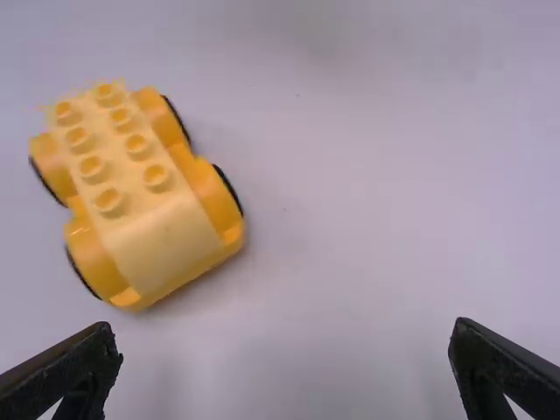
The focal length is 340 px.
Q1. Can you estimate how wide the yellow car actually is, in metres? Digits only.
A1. 0.053

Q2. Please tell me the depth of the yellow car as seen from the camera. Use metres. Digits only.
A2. 0.112

